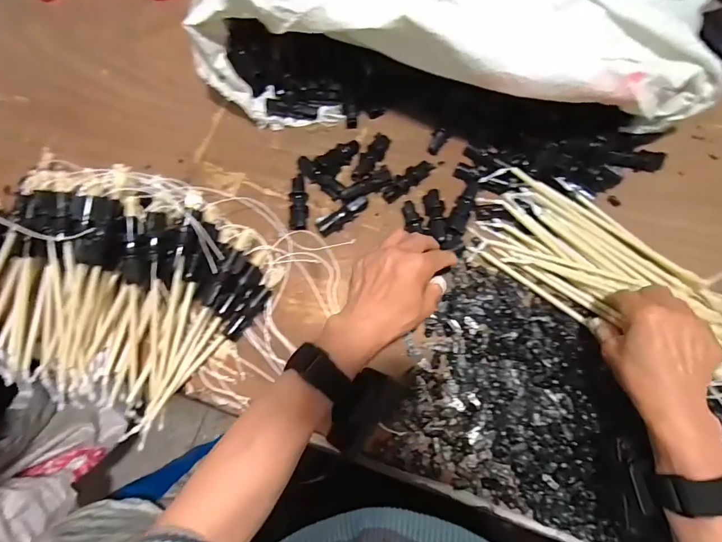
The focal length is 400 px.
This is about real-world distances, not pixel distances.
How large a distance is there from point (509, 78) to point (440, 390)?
0.309 metres

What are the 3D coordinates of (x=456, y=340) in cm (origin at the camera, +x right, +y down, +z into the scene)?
(10.3, 7.4, 42.7)

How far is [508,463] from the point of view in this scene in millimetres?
382

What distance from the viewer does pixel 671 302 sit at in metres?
0.339

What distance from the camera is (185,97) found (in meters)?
0.520

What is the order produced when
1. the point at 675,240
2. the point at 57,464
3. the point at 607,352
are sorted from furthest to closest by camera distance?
the point at 57,464
the point at 675,240
the point at 607,352

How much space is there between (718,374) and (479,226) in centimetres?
27.2

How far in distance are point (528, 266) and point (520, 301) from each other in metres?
0.041

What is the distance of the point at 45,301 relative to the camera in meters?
0.425

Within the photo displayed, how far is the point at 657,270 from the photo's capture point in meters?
0.417

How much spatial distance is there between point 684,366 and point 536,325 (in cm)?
13.4

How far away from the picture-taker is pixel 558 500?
14.48 inches

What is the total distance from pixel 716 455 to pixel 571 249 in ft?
0.720

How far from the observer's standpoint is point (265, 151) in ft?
1.653

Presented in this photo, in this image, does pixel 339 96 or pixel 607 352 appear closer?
pixel 607 352

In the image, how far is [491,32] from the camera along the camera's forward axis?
350 mm

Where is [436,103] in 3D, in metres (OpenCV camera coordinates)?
(0.096, -0.212, 0.491)

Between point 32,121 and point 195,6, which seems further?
point 32,121

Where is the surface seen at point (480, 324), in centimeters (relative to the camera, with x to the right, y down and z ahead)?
(12.9, 5.7, 42.7)

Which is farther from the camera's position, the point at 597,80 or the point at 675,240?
the point at 675,240

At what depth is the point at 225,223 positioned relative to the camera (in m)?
0.465

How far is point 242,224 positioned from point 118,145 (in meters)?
0.195

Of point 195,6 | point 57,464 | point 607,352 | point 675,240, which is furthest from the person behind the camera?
point 57,464
